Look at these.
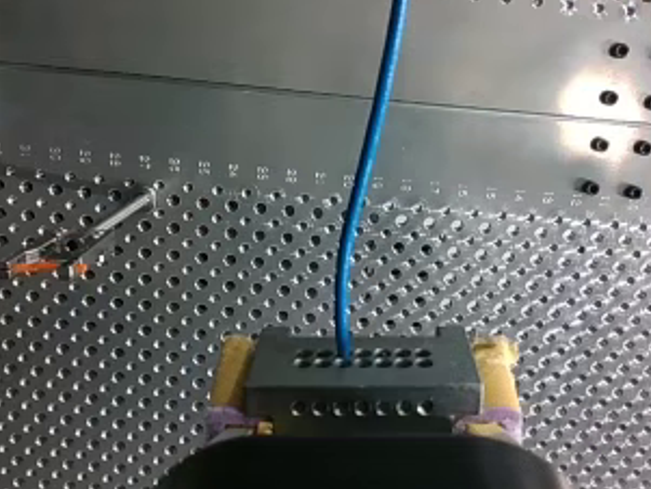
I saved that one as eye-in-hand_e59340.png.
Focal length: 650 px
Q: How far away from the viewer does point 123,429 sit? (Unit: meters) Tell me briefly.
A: 0.511 m, roughly.
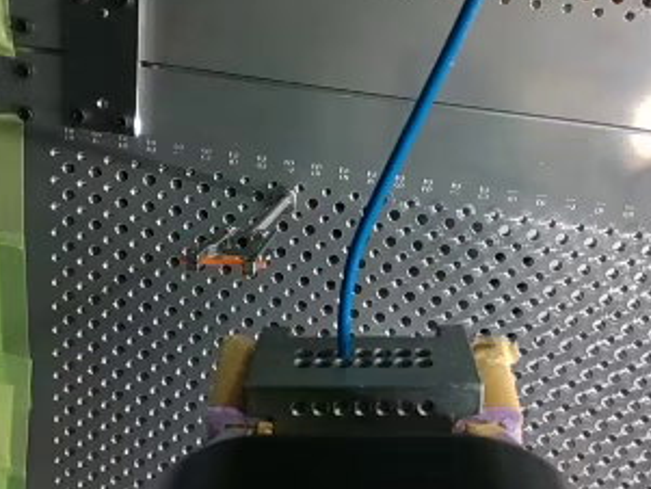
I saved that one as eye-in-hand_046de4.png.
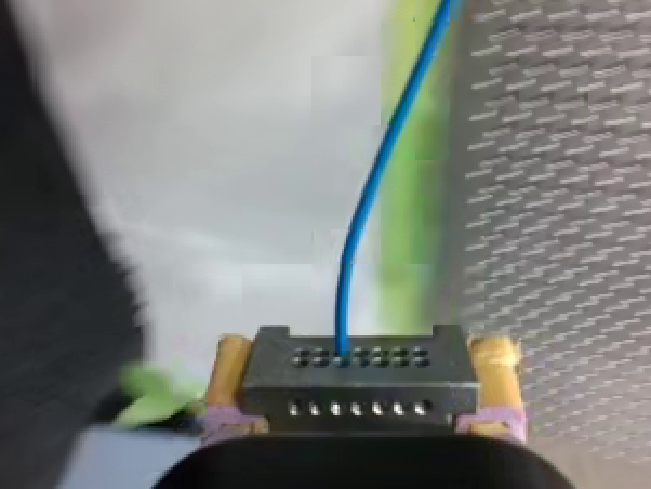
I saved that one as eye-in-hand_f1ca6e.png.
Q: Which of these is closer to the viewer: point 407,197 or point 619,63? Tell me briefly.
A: Point 619,63 is nearer.
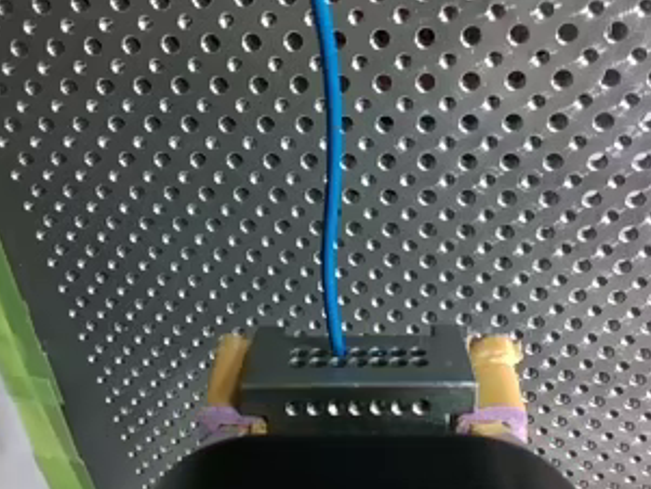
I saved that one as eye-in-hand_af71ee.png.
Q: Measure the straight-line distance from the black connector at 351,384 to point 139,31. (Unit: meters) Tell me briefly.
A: That's roughly 0.257 m.
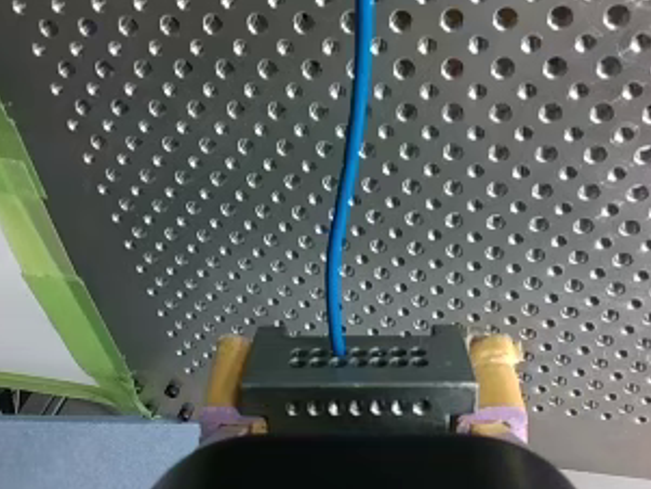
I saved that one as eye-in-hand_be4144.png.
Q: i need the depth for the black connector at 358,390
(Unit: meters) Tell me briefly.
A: Roughly 0.110 m from the viewpoint.
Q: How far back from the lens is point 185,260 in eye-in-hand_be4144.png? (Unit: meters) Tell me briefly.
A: 0.391 m from the camera.
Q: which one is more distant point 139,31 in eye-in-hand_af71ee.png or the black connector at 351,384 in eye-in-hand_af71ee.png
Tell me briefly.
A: The farther one is point 139,31 in eye-in-hand_af71ee.png.
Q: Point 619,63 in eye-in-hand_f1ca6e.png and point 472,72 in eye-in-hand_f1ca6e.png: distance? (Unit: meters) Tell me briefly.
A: It comes to 0.082 m.
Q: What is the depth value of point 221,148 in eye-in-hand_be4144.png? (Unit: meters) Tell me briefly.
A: I'd say 0.324 m.
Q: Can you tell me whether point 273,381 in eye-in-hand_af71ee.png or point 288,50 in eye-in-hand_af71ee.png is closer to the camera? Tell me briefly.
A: Should be point 273,381 in eye-in-hand_af71ee.png.
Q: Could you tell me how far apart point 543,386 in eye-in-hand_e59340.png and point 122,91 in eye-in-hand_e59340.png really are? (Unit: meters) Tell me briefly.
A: Just about 0.370 m.
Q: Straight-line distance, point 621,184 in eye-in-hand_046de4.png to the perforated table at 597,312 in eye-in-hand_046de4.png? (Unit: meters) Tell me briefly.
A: Straight line: 0.094 m.
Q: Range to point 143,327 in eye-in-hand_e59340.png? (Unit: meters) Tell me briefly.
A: Depth: 0.490 m.
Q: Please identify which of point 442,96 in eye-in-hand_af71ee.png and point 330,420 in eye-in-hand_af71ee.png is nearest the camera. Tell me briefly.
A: Looks like point 330,420 in eye-in-hand_af71ee.png.
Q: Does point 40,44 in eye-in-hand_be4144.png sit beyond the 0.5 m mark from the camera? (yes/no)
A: no
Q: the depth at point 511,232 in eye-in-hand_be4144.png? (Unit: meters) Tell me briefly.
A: 0.316 m or so.
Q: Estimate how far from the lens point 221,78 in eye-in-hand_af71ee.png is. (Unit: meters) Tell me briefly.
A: Approximately 0.322 m.
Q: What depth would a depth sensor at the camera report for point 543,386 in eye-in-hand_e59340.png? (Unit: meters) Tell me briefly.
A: 0.491 m.
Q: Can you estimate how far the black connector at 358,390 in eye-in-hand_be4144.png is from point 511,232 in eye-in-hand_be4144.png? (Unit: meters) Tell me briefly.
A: I get 0.226 m.
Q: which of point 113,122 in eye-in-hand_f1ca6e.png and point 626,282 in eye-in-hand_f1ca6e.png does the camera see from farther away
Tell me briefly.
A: I think point 113,122 in eye-in-hand_f1ca6e.png.
